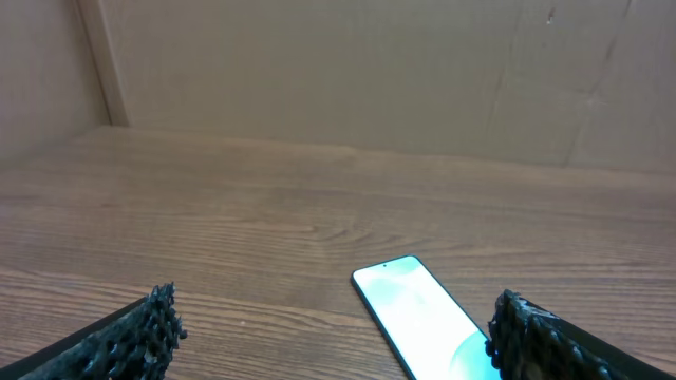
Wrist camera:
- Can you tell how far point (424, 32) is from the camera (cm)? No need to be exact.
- Maybe 52 cm.
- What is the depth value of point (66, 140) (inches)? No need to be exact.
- It's about 24 in away.
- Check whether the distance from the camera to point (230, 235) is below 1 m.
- yep
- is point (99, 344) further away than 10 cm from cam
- nope
